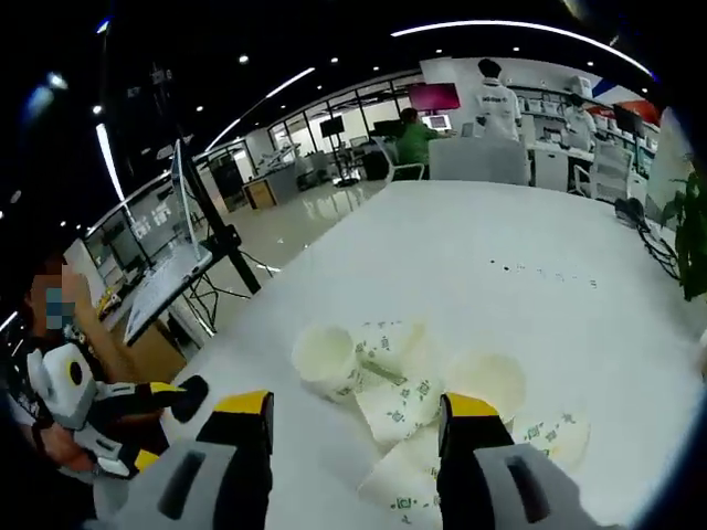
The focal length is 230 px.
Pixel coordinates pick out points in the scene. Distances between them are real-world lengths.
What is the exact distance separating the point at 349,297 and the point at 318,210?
3218 millimetres

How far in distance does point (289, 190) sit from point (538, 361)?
5023mm

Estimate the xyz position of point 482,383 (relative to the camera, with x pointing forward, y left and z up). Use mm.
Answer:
(161, -107, -85)

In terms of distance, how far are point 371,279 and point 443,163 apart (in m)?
0.73

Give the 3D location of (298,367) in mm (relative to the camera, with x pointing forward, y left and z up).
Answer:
(232, 60, -90)

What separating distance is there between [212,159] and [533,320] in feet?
21.58

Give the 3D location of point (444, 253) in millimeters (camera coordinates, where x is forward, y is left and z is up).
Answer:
(460, -189, 62)

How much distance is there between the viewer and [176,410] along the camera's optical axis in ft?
0.90

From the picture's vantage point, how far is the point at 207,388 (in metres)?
0.32

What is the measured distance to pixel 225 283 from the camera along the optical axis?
7.580ft

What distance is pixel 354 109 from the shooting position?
13.413 ft

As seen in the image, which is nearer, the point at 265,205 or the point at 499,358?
the point at 499,358

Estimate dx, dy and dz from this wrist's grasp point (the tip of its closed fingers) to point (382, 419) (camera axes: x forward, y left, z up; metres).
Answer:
(0.051, -0.013, -0.065)

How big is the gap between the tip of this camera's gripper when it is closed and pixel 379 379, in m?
0.17

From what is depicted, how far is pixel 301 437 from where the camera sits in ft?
0.77

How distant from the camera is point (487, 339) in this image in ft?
0.91

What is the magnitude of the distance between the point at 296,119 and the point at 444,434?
626.5 centimetres

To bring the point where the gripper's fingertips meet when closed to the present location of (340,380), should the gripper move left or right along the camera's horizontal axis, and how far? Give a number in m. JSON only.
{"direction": "left", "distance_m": 0.026}

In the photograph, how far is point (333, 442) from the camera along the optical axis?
8.83 inches

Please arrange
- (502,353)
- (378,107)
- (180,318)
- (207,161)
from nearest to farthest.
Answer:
(502,353) < (180,318) < (378,107) < (207,161)

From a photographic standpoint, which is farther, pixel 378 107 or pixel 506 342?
pixel 378 107

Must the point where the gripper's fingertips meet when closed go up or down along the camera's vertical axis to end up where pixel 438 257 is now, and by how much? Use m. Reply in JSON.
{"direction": "up", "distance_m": 0.107}

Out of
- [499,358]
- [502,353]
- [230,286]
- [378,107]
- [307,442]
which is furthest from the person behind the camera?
[378,107]

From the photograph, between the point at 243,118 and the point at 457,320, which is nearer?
the point at 457,320

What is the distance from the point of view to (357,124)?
4249mm

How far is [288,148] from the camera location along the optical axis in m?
4.40

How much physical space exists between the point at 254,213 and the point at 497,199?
4.95m
